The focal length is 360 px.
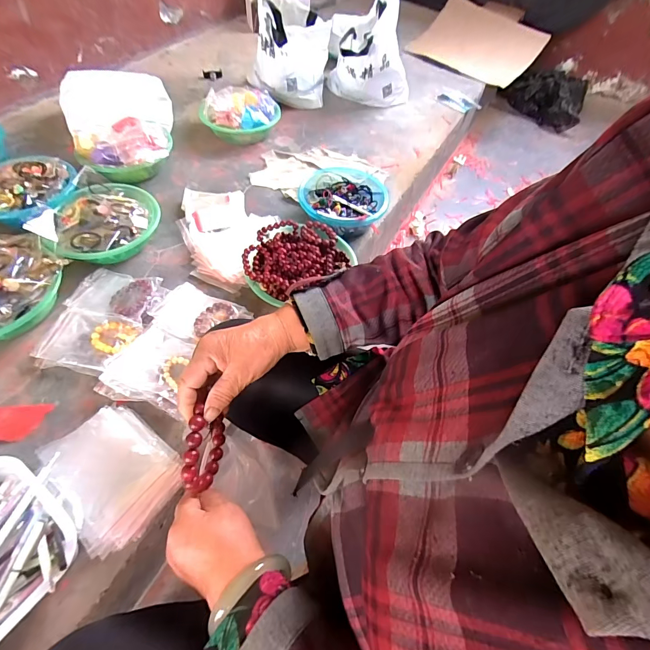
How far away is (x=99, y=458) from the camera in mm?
585

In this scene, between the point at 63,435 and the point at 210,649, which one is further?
the point at 63,435

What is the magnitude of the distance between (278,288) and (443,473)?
58.4 cm

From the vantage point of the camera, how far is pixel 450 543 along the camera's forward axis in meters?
0.178

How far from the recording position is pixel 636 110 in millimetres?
188

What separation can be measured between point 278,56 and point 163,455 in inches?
48.95

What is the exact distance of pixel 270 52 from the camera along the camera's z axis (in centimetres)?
118.5

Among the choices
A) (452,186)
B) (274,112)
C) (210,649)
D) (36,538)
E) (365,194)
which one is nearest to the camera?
(210,649)

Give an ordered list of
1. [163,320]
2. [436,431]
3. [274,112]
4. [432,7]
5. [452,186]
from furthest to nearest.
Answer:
1. [432,7]
2. [452,186]
3. [274,112]
4. [163,320]
5. [436,431]

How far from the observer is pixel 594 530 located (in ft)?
0.402

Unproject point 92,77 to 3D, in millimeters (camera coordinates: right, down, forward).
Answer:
(-739, -787, 1152)

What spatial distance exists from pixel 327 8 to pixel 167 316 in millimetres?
2171

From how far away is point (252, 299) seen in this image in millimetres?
824

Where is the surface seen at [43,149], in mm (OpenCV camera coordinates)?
(-854, -534, 1102)

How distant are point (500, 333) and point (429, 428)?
0.070 metres

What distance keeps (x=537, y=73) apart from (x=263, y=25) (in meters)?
1.302

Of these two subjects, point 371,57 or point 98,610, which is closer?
point 98,610

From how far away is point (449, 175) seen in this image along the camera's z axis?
1.432 metres

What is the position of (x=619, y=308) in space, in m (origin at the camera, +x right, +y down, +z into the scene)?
(0.100, -0.006, 0.123)

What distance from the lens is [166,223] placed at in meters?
0.927

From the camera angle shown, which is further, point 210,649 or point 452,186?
point 452,186

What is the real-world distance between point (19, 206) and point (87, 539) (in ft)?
2.359

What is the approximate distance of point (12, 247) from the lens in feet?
2.360
